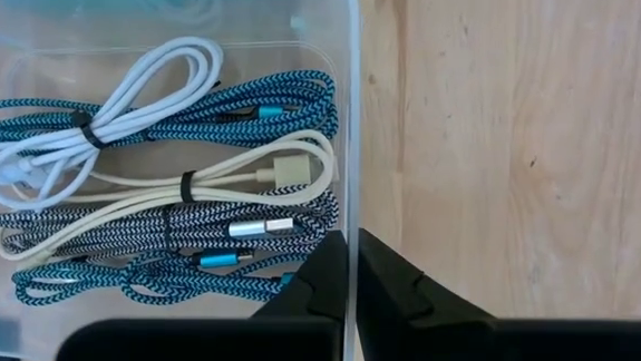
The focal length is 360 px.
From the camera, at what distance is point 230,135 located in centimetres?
15.1

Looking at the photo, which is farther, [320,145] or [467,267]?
[467,267]

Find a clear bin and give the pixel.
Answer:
(347, 113)

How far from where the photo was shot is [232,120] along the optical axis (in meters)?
0.154

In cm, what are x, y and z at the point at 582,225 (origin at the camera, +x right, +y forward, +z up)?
(11.7, 16.4, -2.0)

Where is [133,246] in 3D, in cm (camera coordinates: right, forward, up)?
(-8.5, 15.9, -3.0)

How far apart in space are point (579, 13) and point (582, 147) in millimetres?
57

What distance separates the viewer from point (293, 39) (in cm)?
16.6

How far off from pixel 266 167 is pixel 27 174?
0.107 metres

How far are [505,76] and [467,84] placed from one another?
16 mm

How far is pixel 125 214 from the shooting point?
0.155 m

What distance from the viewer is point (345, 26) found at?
16.6cm

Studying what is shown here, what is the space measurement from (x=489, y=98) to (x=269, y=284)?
0.128m

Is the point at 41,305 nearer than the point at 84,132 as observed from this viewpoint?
No

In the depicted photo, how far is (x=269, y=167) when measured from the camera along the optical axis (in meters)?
0.157

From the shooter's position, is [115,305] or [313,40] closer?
[313,40]

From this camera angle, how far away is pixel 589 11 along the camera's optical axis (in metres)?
0.156

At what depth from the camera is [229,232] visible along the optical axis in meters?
0.153
